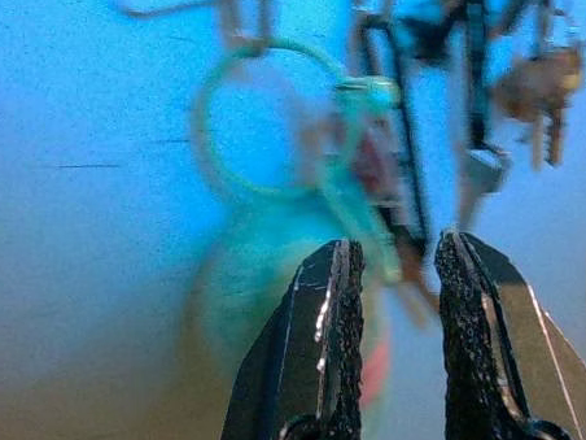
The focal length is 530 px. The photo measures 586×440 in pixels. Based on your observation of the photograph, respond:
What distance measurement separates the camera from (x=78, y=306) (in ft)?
0.409

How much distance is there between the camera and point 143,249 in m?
0.128

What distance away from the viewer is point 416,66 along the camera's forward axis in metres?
0.154

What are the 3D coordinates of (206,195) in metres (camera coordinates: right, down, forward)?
(-0.021, -0.006, 0.130)

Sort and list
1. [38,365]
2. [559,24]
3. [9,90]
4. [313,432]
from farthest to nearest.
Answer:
[559,24]
[38,365]
[9,90]
[313,432]

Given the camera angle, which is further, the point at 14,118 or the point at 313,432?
the point at 14,118

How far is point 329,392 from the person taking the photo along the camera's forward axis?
73 millimetres

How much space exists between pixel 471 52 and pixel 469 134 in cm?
2.8

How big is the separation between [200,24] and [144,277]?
6.0 cm

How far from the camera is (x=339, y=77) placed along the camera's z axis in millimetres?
139

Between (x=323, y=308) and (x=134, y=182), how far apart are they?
0.059 m

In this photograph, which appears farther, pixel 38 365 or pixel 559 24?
pixel 559 24

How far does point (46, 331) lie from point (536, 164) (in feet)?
0.562

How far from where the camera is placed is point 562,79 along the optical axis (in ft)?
0.617

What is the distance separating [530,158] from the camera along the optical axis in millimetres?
194

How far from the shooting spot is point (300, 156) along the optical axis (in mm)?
139

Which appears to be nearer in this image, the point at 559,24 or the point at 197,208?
the point at 197,208

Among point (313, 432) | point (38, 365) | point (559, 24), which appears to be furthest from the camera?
point (559, 24)

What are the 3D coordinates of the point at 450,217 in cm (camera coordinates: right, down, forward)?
(5.5, -0.1, 18.2)

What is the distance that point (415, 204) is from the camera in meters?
0.169

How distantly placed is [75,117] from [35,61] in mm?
13

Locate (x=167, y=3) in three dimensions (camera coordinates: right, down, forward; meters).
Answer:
(-0.026, -0.046, 0.111)

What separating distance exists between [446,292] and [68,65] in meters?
0.086
